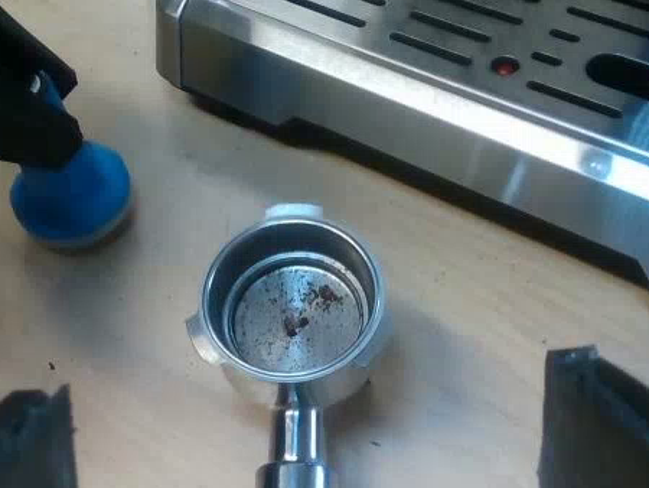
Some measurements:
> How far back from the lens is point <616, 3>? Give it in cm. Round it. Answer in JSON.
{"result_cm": 36}
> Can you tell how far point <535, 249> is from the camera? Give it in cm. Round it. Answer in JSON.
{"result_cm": 36}
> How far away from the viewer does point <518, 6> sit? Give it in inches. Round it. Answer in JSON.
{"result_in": 14}
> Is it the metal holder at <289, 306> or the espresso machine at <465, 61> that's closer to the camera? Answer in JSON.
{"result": "metal holder"}
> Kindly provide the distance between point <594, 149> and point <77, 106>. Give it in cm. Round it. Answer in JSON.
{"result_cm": 25}
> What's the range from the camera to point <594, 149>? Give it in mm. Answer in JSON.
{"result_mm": 318}
